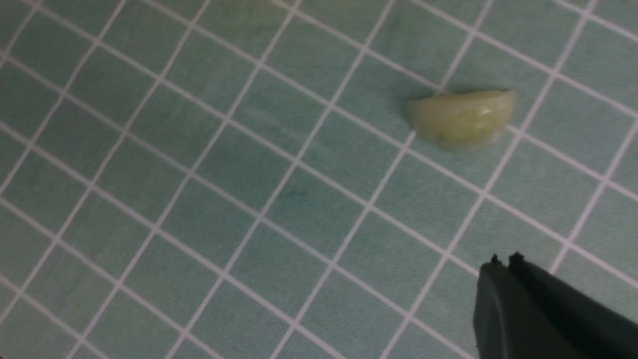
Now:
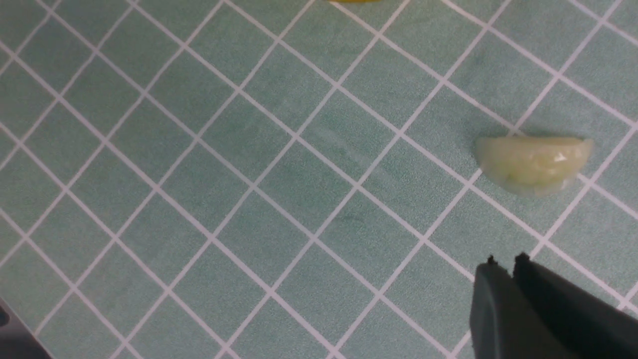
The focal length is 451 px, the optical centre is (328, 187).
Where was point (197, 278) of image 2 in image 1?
[144, 273]
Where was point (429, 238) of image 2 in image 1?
[374, 204]
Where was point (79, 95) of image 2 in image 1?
out of view
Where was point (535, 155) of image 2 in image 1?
[465, 110]
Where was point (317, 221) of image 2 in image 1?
[261, 200]
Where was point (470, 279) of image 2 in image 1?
[419, 240]
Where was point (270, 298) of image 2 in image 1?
[224, 280]
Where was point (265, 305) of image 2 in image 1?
[220, 288]
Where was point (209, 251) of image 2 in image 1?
[154, 241]
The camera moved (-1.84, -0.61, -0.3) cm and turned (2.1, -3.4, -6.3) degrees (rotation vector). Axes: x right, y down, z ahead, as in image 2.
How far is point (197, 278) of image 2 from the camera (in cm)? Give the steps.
Same point in image 1: (144, 273)
Lens distortion: small
Corrected for the turn = (144, 273) rotated by (-2.1, 3.4, 6.3) degrees = (164, 269)
Disparity in x = 164 − 197 = -33 px
Pixels from centre = 164 − 328 = -164 px
Depth = (focal length × move right − pixels from centre × move ahead) ÷ disparity = (451 × (-1.84) − (-164) × (-0.3)) ÷ (-33) = (-829.84 − 49.2) ÷ (-33) = -879.04 ÷ (-33) = 26.6 cm
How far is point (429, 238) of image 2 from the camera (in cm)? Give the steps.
Same point in image 1: (374, 204)
Lens distortion: small
Corrected for the turn = (374, 204) rotated by (-2.1, 3.4, 6.3) degrees = (398, 227)
Disparity in x = 398 − 429 = -31 px
Pixels from centre = 398 − 328 = 70 px
Depth = (focal length × move right − pixels from centre × move ahead) ÷ disparity = (451 × (-1.84) − 70 × (-0.3)) ÷ (-31) = (-829.84 − (-21)) ÷ (-31) = -808.84 ÷ (-31) = 26.1 cm
